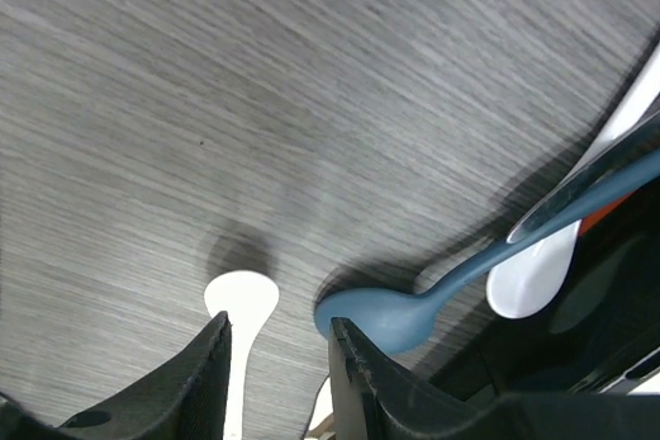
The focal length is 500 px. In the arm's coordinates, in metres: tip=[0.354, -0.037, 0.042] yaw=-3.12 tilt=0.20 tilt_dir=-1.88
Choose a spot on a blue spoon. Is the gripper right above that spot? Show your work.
Blue spoon: at (397, 320)
Where the gripper would land: (278, 260)
Offset right in the picture ~ 0.040 m
Offset up in the picture ~ -0.016 m
Picture right, in the arm's axes = (cos(yaw), sin(yaw)) = (cos(-3.12), sin(-3.12)) = (-1.000, -0.022)
Picture up, in the arm's axes = (-sin(yaw), cos(yaw)) = (0.022, -1.000)
Move = offset right * picture right + offset up * picture up = 0.040 * (-1.000, -0.022) + (-0.016) * (0.022, -1.000) = (-0.040, 0.015) m
Target = tip + move = (0.354, -0.037) + (-0.040, 0.015) = (0.314, -0.022) m
Distance to move = sqrt((-0.040)**2 + 0.015**2) = 0.043 m
Lined up (within 0.02 m)? 0.043 >= 0.02, so no
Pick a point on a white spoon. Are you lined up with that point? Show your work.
White spoon: at (247, 294)
Where the gripper would land: (278, 260)
Offset right in the picture ~ -0.011 m
Offset up in the picture ~ -0.004 m
Picture right, in the arm's axes = (cos(yaw), sin(yaw)) = (cos(-3.12), sin(-3.12)) = (-1.000, -0.022)
Picture up, in the arm's axes = (-sin(yaw), cos(yaw)) = (0.022, -1.000)
Move = offset right * picture right + offset up * picture up = -0.011 * (-1.000, -0.022) + (-0.004) * (0.022, -1.000) = (0.011, 0.004) m
Target = tip + move = (0.354, -0.037) + (0.011, 0.004) = (0.365, -0.033) m
Distance to move = sqrt(0.011**2 + 0.004**2) = 0.012 m
Lined up (within 0.02 m)? 0.012 < 0.02, so yes
